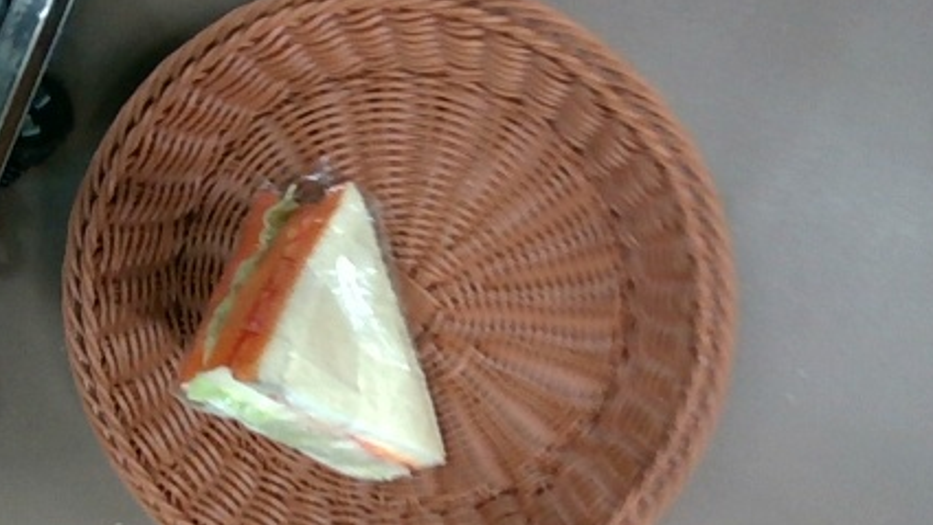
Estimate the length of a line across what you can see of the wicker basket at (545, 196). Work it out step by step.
Actual span ≈ 28.9 cm
Opposite edges: (66, 262), (731, 336)
Apparent span = √((731 - 66)² + (336 - 262)²) = 669 px
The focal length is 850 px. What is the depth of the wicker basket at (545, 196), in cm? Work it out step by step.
Depth = focal length × actual span / apparent span = 850 × 28.9 / 669 = 36.7 cm
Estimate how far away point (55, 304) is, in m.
0.430
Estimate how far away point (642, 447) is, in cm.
38.6
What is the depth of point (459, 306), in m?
0.402
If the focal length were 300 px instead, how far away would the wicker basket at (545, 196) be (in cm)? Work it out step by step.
Depth = focal length × actual span / apparent span = 300 × 28.9 / 669 = 13.0 cm
